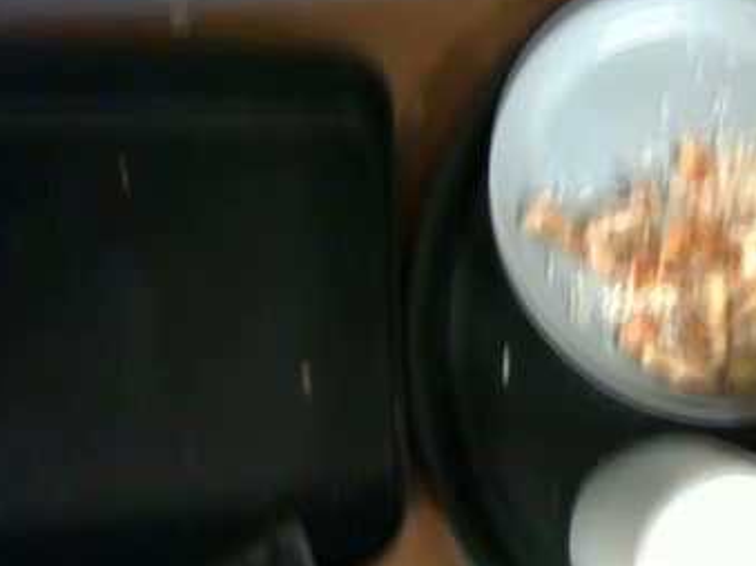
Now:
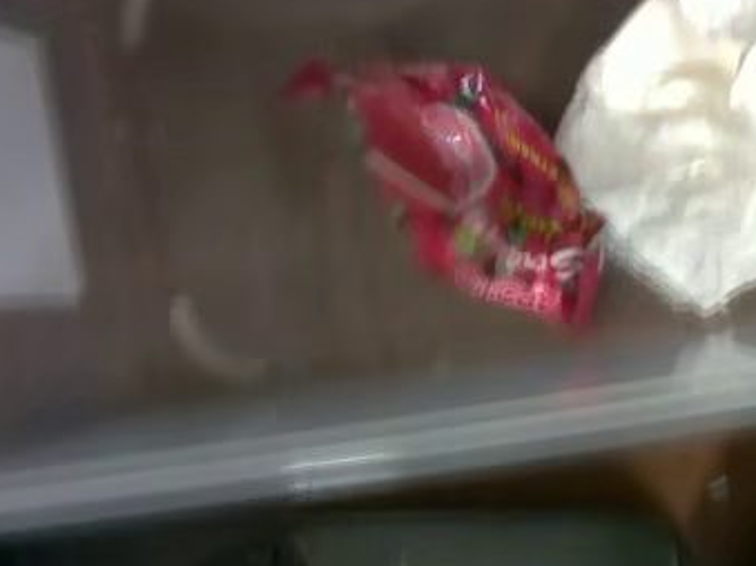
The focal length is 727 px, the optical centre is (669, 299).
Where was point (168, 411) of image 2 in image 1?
out of view
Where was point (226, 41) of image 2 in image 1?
out of view
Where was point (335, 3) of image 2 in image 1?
out of view
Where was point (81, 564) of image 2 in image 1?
out of view
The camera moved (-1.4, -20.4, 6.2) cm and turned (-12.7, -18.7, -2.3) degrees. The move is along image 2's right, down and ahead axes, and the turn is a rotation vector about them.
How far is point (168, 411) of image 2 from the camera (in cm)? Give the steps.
Same point in image 1: out of view, so can't triangulate
Depth ≈ 25.3 cm
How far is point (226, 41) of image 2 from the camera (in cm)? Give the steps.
Same point in image 1: out of view, so can't triangulate
Depth ≈ 24.8 cm
